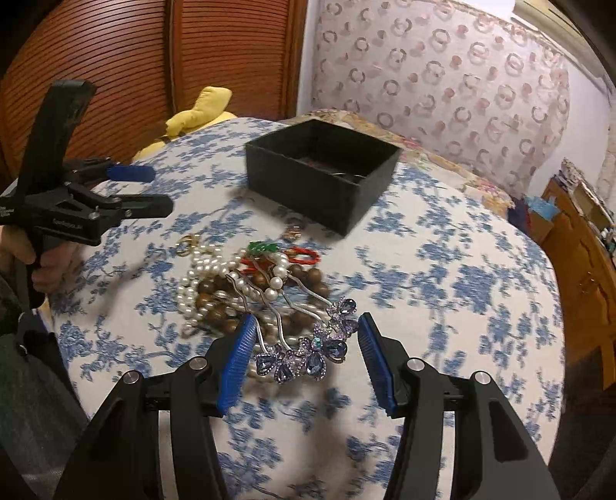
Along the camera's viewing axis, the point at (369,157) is 270 mm out.
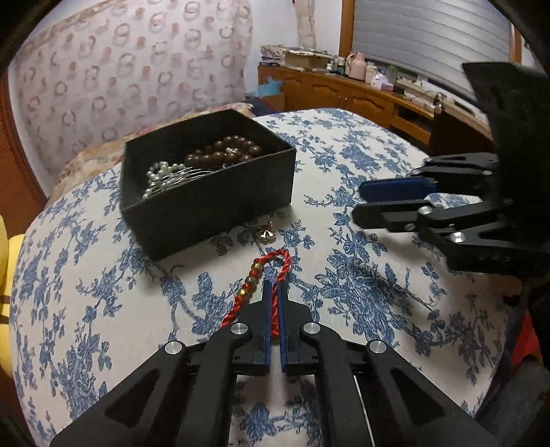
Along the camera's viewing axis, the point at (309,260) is 153 mm out.
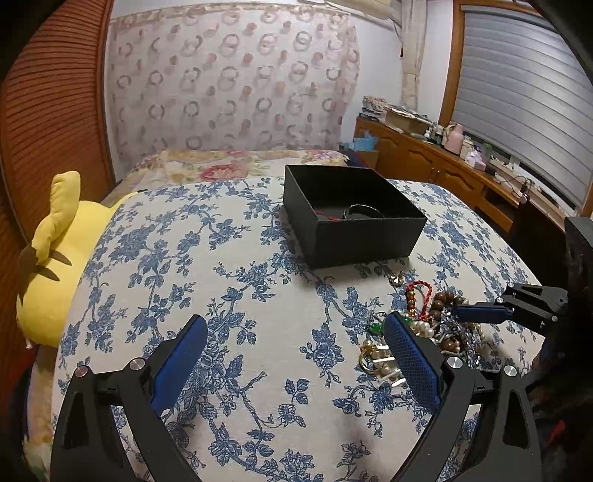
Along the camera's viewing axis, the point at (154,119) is 1461 mm out.
